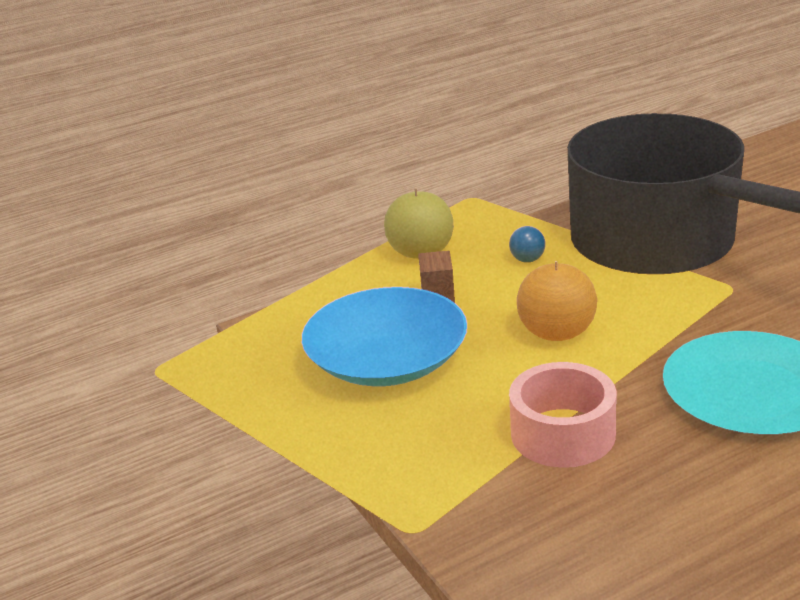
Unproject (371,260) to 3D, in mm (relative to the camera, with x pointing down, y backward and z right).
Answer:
(-48, -1375, -35)

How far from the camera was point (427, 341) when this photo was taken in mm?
1202

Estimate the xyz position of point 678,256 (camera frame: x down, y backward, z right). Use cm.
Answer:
(-4.9, -127.7, 31.4)

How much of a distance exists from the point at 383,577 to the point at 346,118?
6.296 feet

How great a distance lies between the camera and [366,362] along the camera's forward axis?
118.1 cm

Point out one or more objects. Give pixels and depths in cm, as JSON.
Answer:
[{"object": "bowl", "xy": [384, 335], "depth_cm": 122.1}, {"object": "plate", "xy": [738, 381], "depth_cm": 109.9}]

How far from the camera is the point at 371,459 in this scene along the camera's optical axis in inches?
41.35

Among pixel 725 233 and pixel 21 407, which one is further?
pixel 21 407

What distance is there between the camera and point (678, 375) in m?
1.102

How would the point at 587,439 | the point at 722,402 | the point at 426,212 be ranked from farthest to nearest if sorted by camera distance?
the point at 426,212 > the point at 722,402 > the point at 587,439

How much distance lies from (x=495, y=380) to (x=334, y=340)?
7.14 inches

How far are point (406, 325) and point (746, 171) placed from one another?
561 millimetres

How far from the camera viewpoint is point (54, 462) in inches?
82.54

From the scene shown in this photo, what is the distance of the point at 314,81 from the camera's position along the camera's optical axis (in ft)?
12.195

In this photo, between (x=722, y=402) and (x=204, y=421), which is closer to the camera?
(x=722, y=402)

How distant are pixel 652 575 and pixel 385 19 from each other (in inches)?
140.33

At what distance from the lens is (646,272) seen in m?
1.291

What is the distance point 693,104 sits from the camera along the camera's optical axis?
10.764 feet
